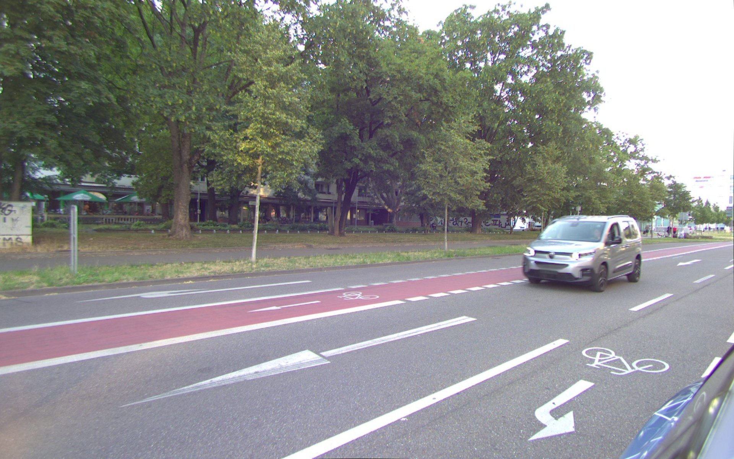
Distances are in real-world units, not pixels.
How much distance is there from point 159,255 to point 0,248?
15.2ft

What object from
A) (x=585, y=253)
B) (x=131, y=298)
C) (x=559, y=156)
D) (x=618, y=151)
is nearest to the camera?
(x=131, y=298)

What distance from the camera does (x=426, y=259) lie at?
15647 mm

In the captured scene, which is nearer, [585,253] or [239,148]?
[585,253]

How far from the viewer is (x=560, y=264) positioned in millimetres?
9072

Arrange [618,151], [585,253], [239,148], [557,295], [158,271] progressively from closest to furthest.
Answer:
1. [557,295]
2. [585,253]
3. [158,271]
4. [239,148]
5. [618,151]

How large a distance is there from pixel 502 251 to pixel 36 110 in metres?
19.3

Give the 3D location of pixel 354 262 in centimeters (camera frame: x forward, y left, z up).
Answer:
(1349, 28, -128)

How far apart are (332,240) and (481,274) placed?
10665 millimetres

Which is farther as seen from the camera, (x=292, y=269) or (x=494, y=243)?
(x=494, y=243)

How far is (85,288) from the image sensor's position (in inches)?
329

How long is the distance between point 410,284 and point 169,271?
6446mm

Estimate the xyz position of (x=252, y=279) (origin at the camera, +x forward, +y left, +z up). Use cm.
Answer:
(1015, 293, -140)

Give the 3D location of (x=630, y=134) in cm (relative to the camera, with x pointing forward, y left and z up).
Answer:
(5356, -3783, 1229)

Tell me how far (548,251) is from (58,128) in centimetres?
1411

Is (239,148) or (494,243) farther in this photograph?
(494,243)

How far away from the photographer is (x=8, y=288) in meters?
7.67

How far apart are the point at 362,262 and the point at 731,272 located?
12382mm

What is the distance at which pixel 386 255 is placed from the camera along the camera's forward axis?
16.4 metres

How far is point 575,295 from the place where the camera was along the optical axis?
27.1ft

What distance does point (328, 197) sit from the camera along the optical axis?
62.7 meters

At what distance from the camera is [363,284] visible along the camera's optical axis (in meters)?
9.47

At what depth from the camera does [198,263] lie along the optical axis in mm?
12117
